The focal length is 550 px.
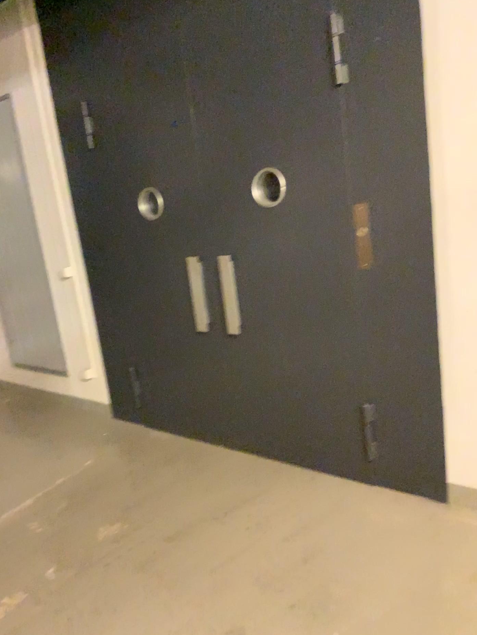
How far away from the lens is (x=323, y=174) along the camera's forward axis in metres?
2.59

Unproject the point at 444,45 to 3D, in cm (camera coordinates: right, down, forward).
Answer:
(79, -104, 209)

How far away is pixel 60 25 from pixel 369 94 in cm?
228

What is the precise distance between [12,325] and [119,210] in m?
1.94

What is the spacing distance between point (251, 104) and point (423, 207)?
3.36 feet

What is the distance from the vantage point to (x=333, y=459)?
2984 mm

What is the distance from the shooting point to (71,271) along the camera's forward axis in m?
4.12

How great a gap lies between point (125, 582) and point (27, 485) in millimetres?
1219

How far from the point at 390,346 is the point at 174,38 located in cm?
199

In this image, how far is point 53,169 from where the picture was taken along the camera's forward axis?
3.94 m

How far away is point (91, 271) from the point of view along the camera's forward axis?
3.98 meters

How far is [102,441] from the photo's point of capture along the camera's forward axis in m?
3.73

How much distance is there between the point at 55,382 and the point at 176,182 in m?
2.36

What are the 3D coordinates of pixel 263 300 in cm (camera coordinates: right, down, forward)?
(14, -10, 301)

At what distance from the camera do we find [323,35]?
2.40 metres

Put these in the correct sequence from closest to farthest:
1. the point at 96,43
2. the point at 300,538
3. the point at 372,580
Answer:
the point at 372,580 < the point at 300,538 < the point at 96,43

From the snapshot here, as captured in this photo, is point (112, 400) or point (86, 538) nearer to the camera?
point (86, 538)

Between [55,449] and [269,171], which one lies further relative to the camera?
[55,449]

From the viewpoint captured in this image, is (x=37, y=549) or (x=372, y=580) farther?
(x=37, y=549)

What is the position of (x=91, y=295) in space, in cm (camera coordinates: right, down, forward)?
(-109, -17, 406)

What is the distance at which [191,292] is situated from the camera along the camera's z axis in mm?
3340

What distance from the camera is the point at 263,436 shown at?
329 cm

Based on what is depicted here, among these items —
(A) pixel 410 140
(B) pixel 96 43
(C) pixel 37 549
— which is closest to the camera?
(A) pixel 410 140
